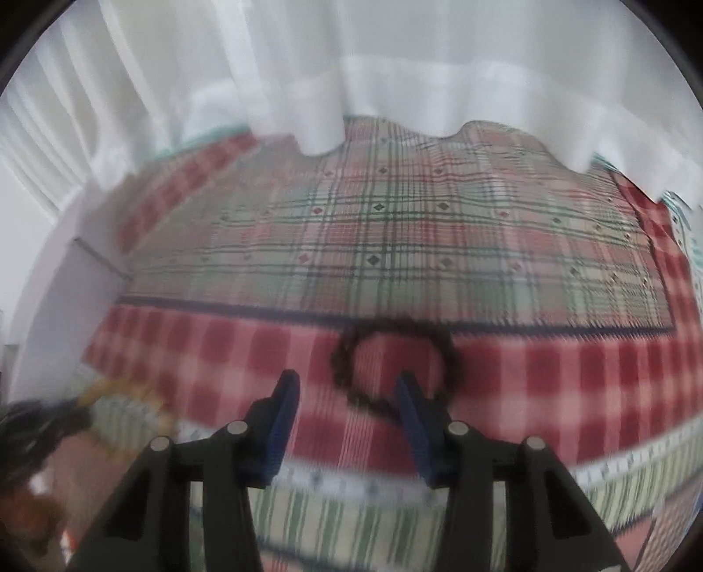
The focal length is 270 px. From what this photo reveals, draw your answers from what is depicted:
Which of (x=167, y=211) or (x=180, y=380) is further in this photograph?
(x=167, y=211)

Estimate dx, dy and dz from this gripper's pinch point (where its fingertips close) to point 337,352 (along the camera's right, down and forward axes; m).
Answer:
(-0.007, -0.006, 0.039)

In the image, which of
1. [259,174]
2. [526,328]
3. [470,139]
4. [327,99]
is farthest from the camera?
[259,174]

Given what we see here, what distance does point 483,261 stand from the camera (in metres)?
0.17

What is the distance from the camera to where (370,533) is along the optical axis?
0.377 feet

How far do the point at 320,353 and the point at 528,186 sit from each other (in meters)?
0.24

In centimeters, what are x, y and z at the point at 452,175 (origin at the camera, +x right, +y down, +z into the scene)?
(9.7, -11.7, 21.5)

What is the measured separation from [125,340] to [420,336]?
288mm

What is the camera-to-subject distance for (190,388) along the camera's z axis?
0.584ft

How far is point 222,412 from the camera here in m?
0.17

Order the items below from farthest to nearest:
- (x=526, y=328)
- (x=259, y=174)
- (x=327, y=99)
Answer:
1. (x=259, y=174)
2. (x=327, y=99)
3. (x=526, y=328)

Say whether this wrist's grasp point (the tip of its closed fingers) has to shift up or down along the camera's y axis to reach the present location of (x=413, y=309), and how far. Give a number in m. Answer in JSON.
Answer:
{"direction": "up", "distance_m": 0.033}

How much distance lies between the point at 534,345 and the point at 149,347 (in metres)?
0.32

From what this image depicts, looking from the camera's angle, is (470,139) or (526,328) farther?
(470,139)

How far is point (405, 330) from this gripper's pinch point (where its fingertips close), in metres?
0.05

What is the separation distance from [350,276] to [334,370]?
0.221ft

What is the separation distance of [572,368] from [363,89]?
0.34 meters

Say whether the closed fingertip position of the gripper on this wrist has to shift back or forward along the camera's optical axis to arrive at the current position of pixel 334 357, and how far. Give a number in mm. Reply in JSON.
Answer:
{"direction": "forward", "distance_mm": 38}

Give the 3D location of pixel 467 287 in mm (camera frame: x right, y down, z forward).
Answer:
(81, -11, 169)

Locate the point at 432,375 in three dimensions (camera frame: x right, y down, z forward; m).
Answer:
(0.050, 0.043, 0.150)

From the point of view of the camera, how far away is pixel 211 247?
0.779ft

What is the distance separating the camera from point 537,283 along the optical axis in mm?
158

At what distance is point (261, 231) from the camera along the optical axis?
0.23 metres

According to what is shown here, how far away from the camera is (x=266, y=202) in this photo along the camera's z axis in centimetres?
24.7

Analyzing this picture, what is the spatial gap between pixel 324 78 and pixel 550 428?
0.33m

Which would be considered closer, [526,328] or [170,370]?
[526,328]

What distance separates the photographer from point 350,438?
144 millimetres
